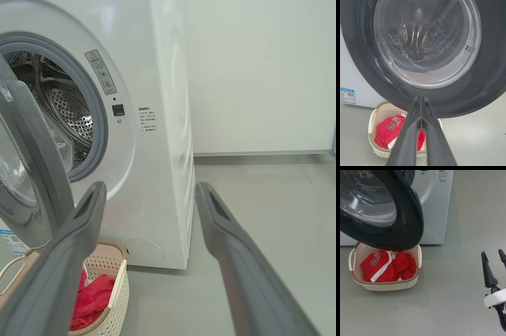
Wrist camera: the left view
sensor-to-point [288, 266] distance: 543 millimeters
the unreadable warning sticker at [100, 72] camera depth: 420 millimeters
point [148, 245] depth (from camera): 606 millimeters
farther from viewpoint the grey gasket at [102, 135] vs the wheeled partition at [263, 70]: the wheeled partition
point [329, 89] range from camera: 827 millimeters
